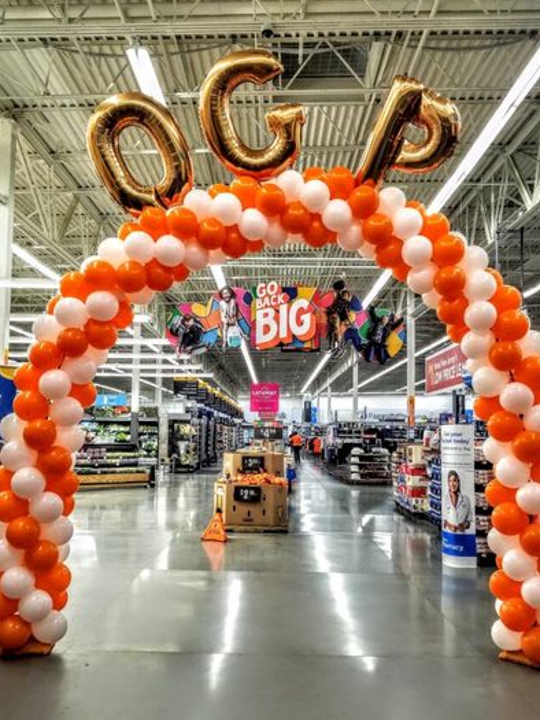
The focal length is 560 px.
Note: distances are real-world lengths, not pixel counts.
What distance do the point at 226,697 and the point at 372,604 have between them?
2.23m

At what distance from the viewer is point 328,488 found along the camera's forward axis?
627 inches

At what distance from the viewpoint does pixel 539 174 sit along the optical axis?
9.54m

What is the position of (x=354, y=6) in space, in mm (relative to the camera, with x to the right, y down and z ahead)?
(1036, -4329, 7007)

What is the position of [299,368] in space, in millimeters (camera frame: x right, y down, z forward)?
(2000, 572, 38001)

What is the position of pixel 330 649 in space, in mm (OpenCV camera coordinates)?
(439, 2082, 3986)

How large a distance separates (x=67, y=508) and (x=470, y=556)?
15.3ft

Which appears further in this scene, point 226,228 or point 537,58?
point 537,58

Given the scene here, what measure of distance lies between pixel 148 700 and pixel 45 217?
10118 mm

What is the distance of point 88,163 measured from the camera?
11.1 metres

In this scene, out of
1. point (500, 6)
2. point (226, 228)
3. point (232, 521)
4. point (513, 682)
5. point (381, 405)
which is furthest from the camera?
point (381, 405)

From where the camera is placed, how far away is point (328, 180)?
419 cm

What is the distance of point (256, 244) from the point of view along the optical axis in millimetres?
4271

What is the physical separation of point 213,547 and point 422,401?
139 ft

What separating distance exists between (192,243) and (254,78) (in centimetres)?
126

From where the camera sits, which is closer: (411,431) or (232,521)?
(232,521)

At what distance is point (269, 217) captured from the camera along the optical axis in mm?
4185

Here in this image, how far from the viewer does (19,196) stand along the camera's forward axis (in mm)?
12587

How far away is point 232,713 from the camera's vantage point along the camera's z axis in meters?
3.03

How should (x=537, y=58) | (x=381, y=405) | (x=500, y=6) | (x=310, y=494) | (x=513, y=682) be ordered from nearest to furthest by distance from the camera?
(x=513, y=682), (x=537, y=58), (x=500, y=6), (x=310, y=494), (x=381, y=405)

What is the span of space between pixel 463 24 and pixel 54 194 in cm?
813

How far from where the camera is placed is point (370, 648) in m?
4.02

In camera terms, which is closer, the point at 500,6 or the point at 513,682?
the point at 513,682
